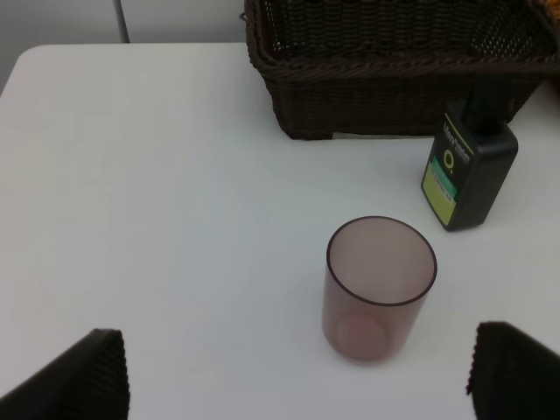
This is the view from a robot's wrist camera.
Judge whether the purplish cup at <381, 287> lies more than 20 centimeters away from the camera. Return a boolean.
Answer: True
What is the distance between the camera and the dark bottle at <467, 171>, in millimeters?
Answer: The depth is 407 millimeters.
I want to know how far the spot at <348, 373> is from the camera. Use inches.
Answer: Depth: 14.8 inches.
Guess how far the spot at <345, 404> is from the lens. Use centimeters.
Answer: Approximately 36.1 centimeters.
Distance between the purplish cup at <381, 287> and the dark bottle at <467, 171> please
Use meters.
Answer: Straight line: 0.111 meters.
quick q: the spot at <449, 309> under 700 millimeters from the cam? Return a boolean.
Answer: True
